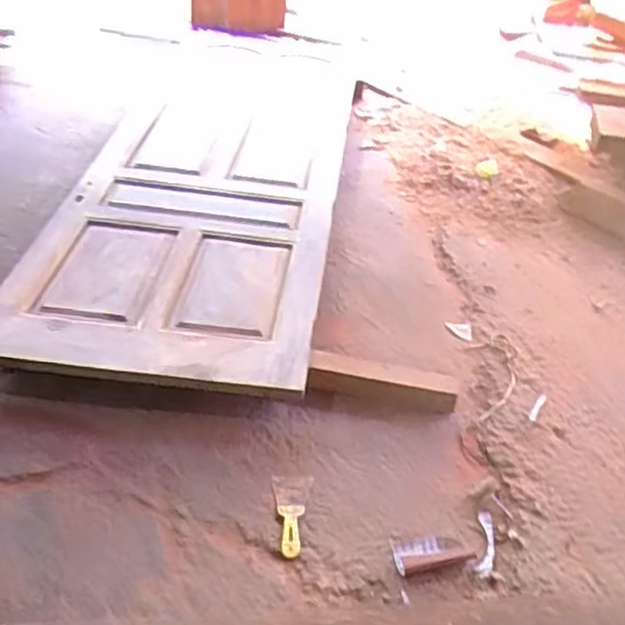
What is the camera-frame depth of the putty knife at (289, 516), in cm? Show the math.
Edges: (292, 476), (291, 559)
Actual size across the view ≈ 18.7 cm
Size in pixels = √((292 - 291)² + (559 - 476)²) = 83 px
Focal length ≈ 670 px
Depth = focal length × actual size / size in pixels = 670 × 18.7 / 83 = 151.0 cm
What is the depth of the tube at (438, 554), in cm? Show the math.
Edges: (397, 572), (474, 550)
Actual size across the view ≈ 17.1 cm
Size in pixels = √((474 - 397)² + (572 - 550)²) = 80 px
Depth = focal length × actual size / size in pixels = 670 × 17.1 / 80 = 143.2 cm
